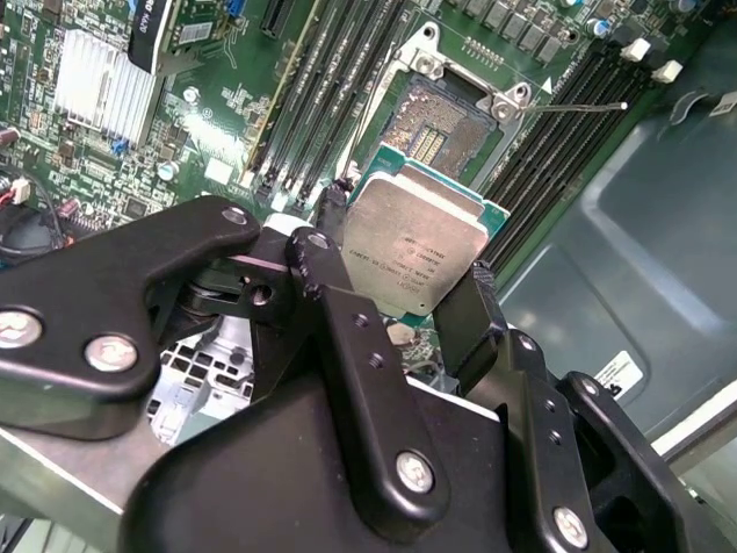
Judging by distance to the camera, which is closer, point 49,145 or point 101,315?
point 101,315

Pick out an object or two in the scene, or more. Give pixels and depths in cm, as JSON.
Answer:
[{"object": "flat silver-topped square cpu", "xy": [421, 259], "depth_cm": 15.0}]

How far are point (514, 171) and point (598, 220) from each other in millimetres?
51

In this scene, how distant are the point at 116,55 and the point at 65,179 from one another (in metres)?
0.083

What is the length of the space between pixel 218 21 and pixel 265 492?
0.683 ft

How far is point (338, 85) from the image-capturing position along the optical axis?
23.1cm

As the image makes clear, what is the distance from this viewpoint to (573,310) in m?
0.227

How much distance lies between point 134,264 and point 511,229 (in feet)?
0.752

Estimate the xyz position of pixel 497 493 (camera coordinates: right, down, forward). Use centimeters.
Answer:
(2.2, 3.7, 7.8)

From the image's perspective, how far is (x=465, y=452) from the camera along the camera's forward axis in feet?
0.271

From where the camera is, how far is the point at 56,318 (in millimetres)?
62

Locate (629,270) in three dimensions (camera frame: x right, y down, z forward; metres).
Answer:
(0.118, -0.003, 0.206)

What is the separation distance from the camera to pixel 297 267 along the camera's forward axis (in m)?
0.106

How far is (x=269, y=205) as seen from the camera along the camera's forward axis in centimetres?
26.6

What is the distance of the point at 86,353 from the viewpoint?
6.0 cm

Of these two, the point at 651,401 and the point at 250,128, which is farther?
the point at 250,128

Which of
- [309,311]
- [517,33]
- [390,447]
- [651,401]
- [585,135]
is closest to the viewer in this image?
[390,447]

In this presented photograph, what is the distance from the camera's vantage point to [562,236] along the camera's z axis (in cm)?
26.2
